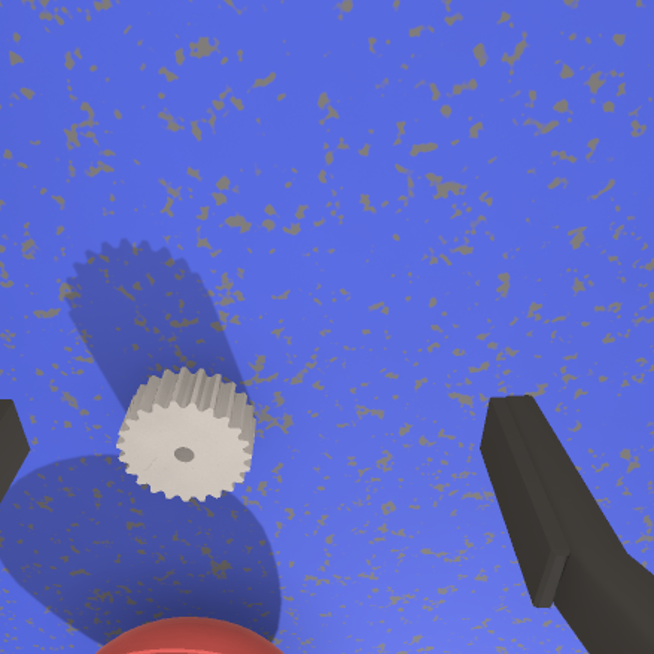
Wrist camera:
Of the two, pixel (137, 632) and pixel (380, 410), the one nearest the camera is pixel (380, 410).
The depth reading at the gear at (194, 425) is 22.2 centimeters.
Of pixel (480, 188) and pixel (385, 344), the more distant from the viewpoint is pixel (385, 344).
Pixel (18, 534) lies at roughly 28.4 centimeters from the camera.
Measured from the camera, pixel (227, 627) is 29.3 centimeters away.
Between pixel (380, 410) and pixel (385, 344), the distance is 3.2 centimeters.
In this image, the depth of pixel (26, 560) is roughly 29.5 centimeters.
